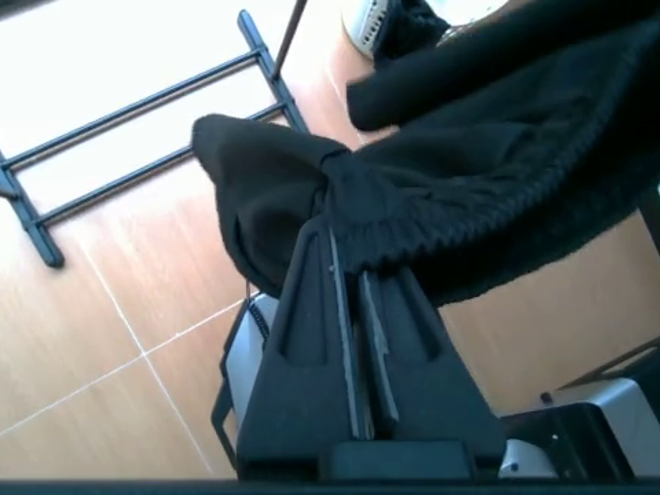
From the viewpoint of this photo, the surface at (387, 28) is 105.7 cm away.
The scene depth at the surface at (180, 169) is 120.2 cm.
The surface at (28, 208) is at a depth of 109.0 cm.
In this image, the depth of the surface at (47, 464) is roughly 112.2 cm.
Relative to the camera, the surface at (183, 307) sits at a depth of 120.9 cm.
The range from the camera to the surface at (169, 271) is 119.8 cm.
Taking depth into account, the surface at (169, 271) and the surface at (94, 182) are 30.5 cm apart.
